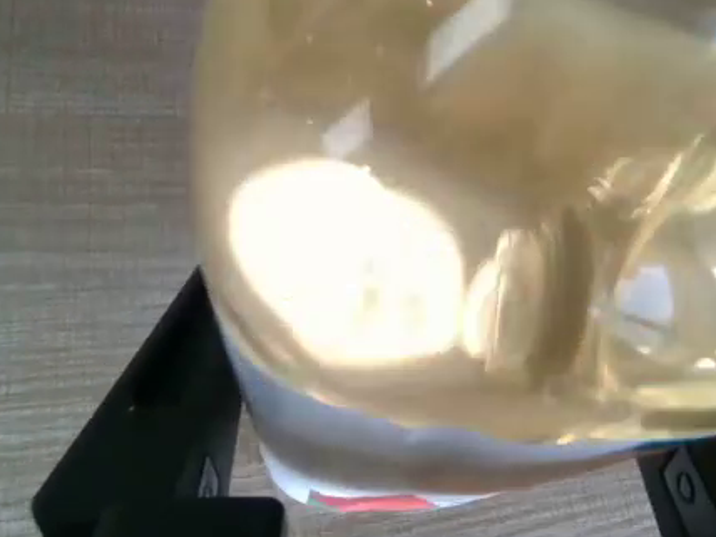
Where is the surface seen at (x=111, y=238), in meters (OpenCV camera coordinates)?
(-0.076, -0.010, 0.171)

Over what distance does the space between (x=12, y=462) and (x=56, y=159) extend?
0.09 metres

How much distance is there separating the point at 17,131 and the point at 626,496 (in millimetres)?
234

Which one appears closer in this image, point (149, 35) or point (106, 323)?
point (106, 323)

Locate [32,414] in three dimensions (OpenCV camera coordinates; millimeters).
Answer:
(-88, 39, 149)

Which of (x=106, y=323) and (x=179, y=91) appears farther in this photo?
(x=179, y=91)

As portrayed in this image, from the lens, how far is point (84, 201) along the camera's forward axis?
0.17 meters

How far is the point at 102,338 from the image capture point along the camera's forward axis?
0.16m

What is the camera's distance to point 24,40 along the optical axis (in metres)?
0.19

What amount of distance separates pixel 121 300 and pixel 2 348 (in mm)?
33

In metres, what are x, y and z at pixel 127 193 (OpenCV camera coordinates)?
(-0.074, -0.024, 0.177)

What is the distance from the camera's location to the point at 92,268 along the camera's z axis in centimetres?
16.6

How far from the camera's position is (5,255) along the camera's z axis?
16.2 centimetres

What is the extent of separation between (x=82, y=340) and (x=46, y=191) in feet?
0.16

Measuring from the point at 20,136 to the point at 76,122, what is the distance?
0.055 feet

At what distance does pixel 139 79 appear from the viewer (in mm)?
192

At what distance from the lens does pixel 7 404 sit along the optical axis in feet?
0.49

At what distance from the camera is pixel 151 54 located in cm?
19.7

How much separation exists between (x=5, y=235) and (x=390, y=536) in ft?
0.48

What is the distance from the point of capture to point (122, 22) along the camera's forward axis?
7.84 inches

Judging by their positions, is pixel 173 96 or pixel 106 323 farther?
pixel 173 96
